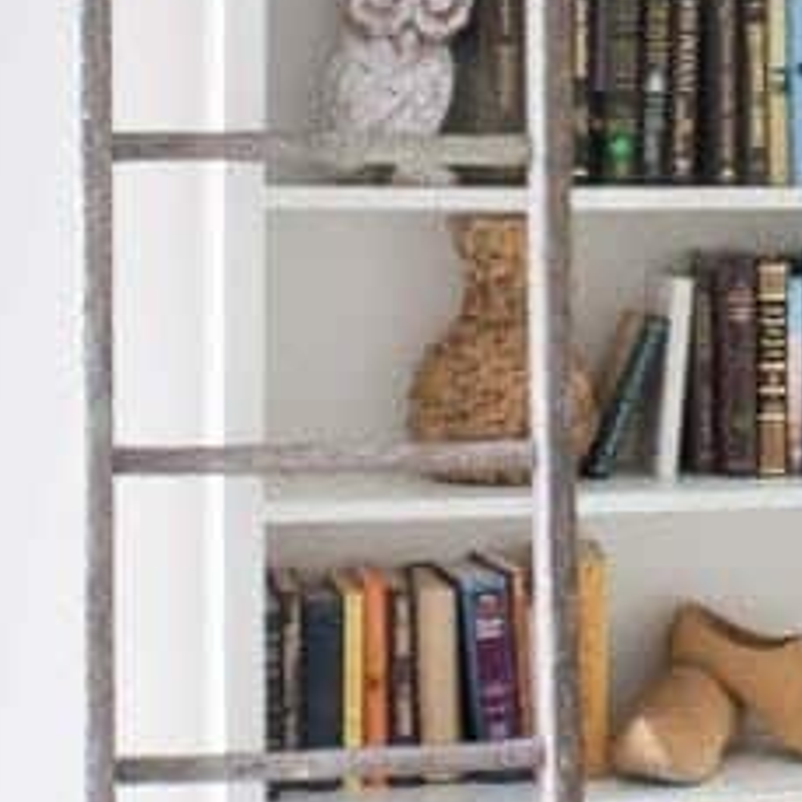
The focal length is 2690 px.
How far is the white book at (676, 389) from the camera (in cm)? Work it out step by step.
Edge pixels: (679, 272), (669, 482)
True size ≈ 21.8 cm
Size in pixels = √((679 - 669)² + (482 - 272)²) = 210 px
Distance = focal length × true size / size in pixels = 2690 × 21.8 / 210 = 279.2 cm
